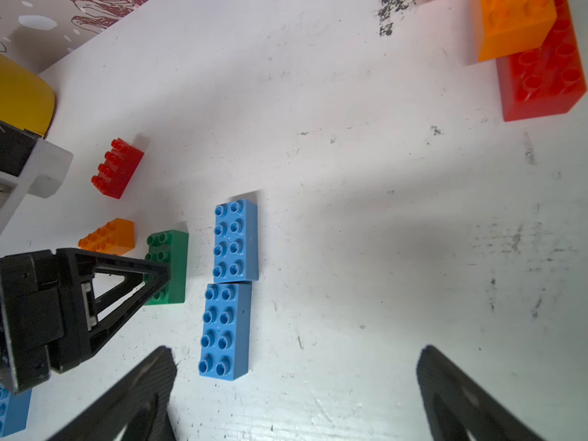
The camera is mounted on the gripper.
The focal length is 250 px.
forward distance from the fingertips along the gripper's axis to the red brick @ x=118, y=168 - 22.7 centimetres
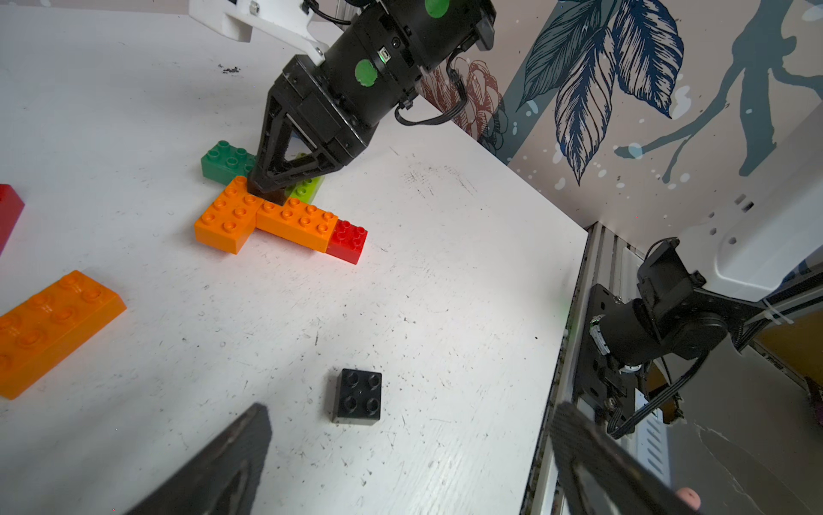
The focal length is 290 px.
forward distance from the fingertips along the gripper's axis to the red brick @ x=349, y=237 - 18.8 centimetres
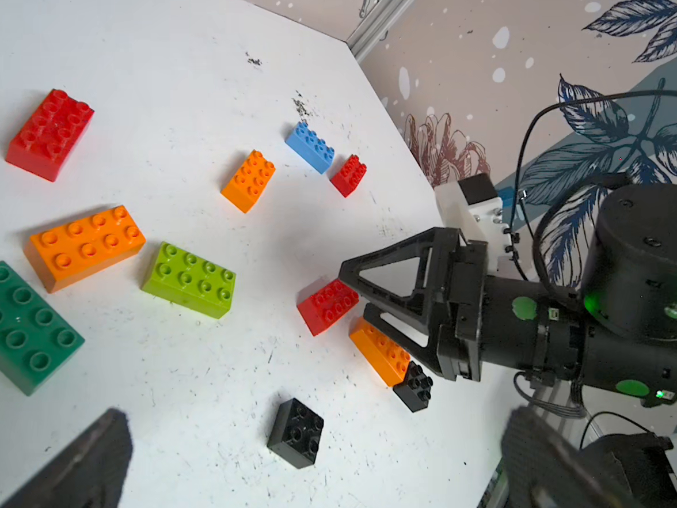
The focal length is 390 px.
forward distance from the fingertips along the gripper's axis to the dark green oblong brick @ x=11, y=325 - 9.6 centimetres
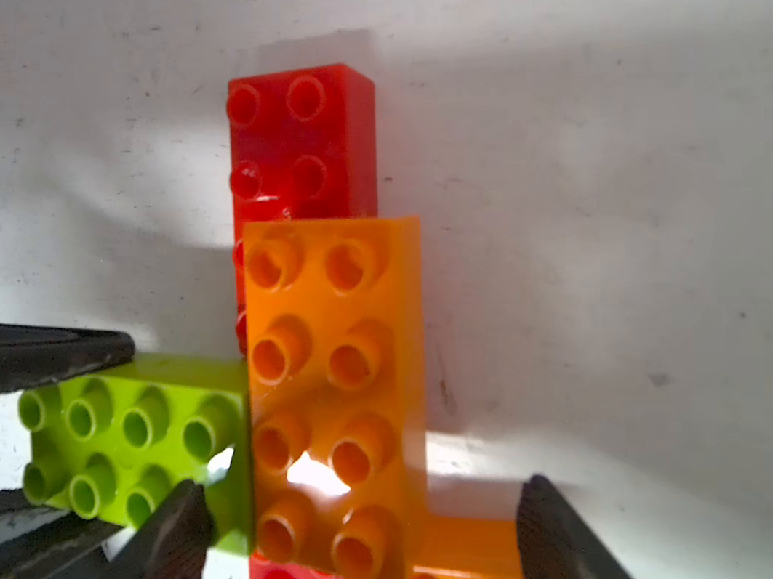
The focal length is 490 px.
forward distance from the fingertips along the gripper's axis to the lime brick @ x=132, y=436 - 1.2 centimetres
